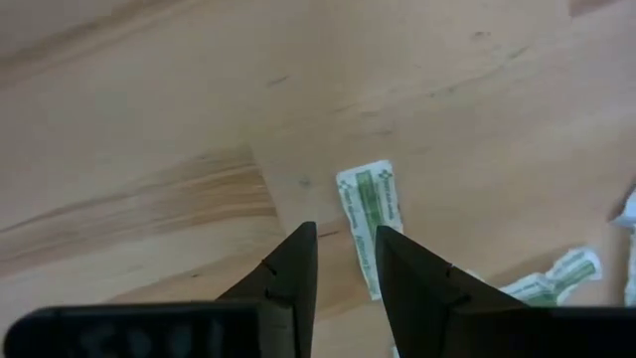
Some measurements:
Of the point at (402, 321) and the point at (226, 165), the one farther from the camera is the point at (226, 165).
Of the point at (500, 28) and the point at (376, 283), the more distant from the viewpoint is the point at (376, 283).
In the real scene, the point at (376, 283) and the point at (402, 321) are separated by sixty-two millimetres, point to point.
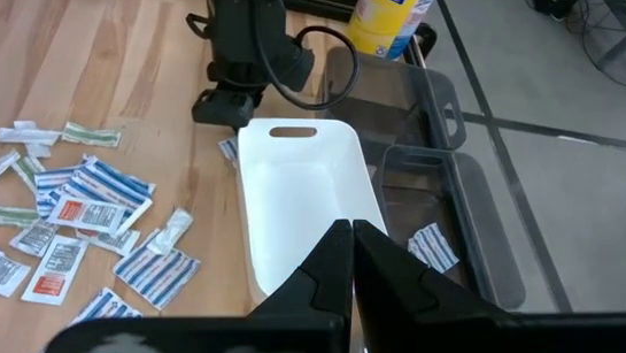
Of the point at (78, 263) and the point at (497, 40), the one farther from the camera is the point at (497, 40).
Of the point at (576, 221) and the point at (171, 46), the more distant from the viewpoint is the point at (576, 221).
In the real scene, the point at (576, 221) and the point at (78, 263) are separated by two thousand one hundred eighty millimetres, point to point.
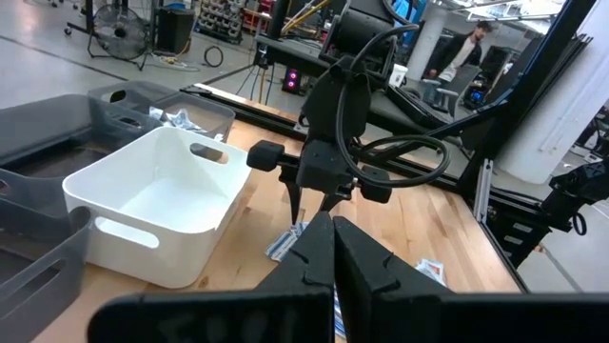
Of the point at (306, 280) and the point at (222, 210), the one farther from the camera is the point at (222, 210).
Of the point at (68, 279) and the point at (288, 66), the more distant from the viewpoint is the point at (288, 66).
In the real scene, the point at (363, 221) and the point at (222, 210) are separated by two hundred fifty-eight millimetres, point to point.
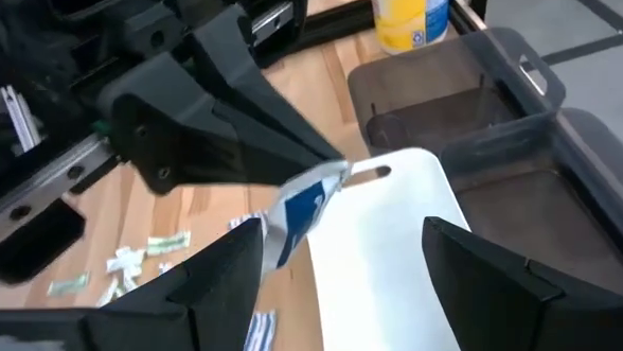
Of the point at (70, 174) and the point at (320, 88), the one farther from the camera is the point at (320, 88).
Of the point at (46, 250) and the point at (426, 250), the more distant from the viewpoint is the point at (46, 250).
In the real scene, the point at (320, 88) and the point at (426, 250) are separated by four hundred sixty-five millimetres, point to point.
